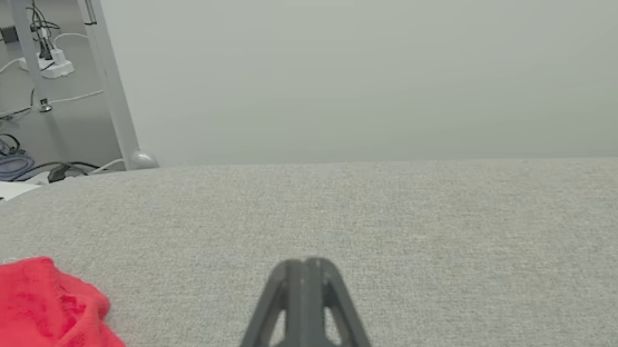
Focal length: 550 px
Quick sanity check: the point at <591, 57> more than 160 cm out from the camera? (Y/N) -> N
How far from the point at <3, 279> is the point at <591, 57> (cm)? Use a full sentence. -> The Euclidean distance from the point at <591, 57> to the point at <3, 279> measures 62.4 cm.
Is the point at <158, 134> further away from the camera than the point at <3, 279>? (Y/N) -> Y
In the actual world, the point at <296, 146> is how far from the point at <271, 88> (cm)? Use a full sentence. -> In the real scene, the point at <296, 146> and the point at <271, 88> are separated by 8.7 cm, point to point.
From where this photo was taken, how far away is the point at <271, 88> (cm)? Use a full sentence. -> The depth of the point at <271, 88> is 70.2 cm.
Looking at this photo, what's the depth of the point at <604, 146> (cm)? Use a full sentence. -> Relative to the camera, the point at <604, 146> sits at a depth of 69.0 cm.
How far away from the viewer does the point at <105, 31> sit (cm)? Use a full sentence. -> The image puts the point at <105, 31> at a depth of 68.8 cm.
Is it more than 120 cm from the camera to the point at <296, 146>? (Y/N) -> N
